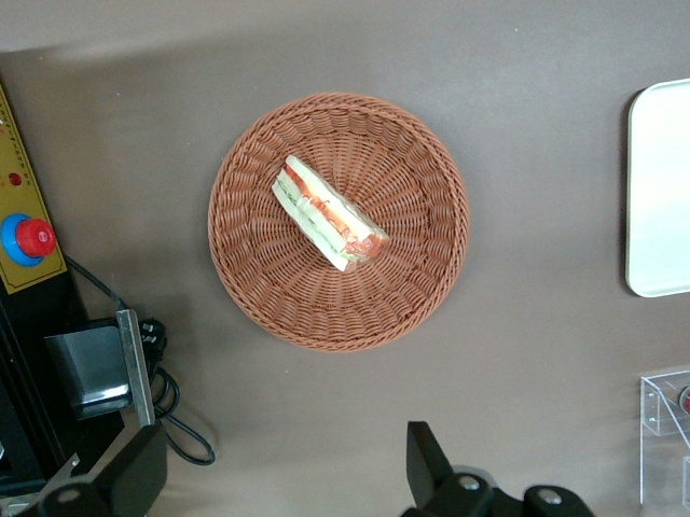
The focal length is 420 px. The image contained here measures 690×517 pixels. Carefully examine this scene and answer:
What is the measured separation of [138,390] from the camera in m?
0.489

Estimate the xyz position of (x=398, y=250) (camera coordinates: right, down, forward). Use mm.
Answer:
(63, -17, 521)

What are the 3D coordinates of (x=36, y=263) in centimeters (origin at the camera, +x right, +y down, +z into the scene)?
(-34.7, -0.1, 46.2)

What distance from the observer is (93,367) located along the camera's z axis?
483mm

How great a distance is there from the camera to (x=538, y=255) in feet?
1.777

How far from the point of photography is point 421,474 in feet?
0.417

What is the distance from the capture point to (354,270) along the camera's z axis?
20.75 inches

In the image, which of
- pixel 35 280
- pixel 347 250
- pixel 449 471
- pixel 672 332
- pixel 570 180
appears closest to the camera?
pixel 449 471

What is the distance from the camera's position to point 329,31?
469 millimetres

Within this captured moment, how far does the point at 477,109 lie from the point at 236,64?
0.933 ft

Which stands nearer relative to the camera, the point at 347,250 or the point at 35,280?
the point at 347,250

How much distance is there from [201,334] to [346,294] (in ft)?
0.667

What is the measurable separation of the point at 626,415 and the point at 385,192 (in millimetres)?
486

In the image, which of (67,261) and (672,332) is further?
(672,332)

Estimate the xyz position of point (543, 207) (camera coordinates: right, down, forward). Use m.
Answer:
(0.247, -0.071, 0.526)

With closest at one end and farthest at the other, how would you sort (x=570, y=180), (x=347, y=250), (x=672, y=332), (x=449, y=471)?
(x=449, y=471)
(x=347, y=250)
(x=570, y=180)
(x=672, y=332)

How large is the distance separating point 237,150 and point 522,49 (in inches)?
13.56

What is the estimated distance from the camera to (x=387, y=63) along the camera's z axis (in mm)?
479

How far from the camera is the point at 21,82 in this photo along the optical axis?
474mm

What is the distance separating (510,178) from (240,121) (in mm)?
334

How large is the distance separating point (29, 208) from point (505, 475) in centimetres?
72.6

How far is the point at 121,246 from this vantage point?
1.718 ft

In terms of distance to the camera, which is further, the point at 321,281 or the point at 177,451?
the point at 177,451
